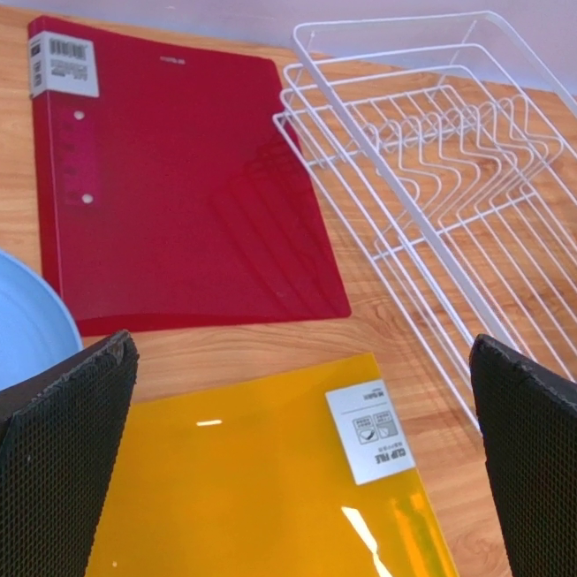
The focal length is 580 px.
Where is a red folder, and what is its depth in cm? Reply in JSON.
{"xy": [184, 234], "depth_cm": 47.4}
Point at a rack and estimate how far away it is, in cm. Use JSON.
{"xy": [526, 245], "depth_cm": 64.3}
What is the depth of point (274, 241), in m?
0.51
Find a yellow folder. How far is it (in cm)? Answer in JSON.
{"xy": [239, 508], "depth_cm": 38.3}
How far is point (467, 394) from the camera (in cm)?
50.8
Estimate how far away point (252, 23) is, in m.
0.62
